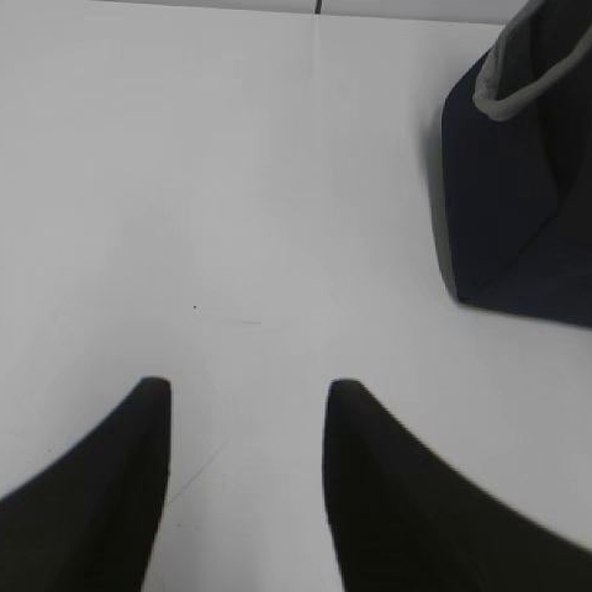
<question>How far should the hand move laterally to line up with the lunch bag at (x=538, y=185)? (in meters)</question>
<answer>right 0.175 meters</answer>
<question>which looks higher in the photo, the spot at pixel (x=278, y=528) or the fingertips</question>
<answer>the fingertips</answer>
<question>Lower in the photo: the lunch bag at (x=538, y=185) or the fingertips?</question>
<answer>the fingertips</answer>
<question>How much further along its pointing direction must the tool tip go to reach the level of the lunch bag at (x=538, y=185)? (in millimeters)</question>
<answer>about 264 millimeters</answer>
